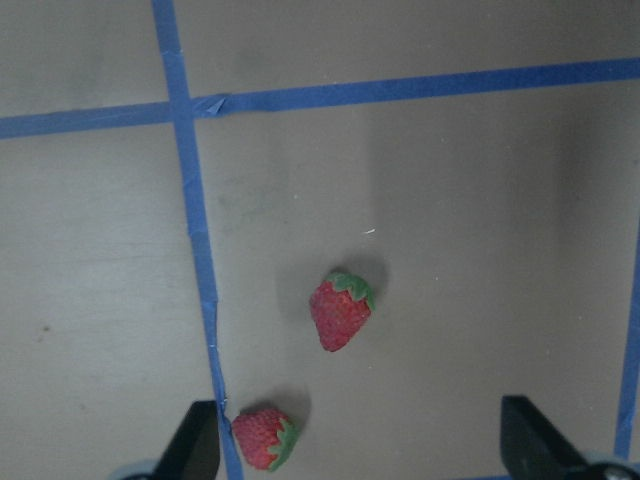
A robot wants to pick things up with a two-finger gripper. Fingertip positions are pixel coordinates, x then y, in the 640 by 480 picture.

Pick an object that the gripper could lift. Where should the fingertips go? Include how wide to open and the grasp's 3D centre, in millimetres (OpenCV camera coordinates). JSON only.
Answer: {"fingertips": [[300, 271], [371, 327]], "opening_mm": 50, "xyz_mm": [8, 31, 247]}

